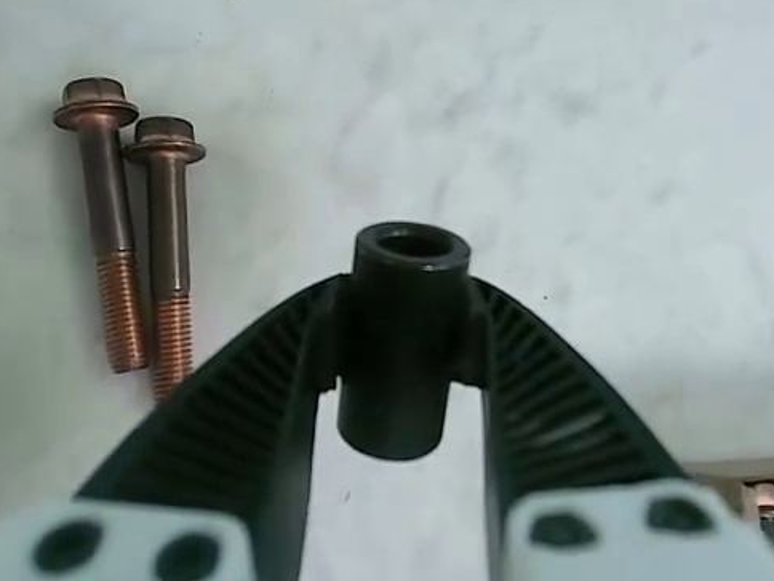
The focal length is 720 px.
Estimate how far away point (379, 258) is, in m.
0.121
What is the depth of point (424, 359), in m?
0.123
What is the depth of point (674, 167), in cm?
26.1
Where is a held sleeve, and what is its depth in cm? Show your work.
Location: (402, 351)
Opposite edges: (408, 460), (414, 223)
Apparent span = sqrt((414 - 408)^2 + (460 - 223)^2) = 237 px
True span: about 4.3 cm
Depth = focal length * true span / apparent span = 720 * 4.3 / 237 = 13.1 cm
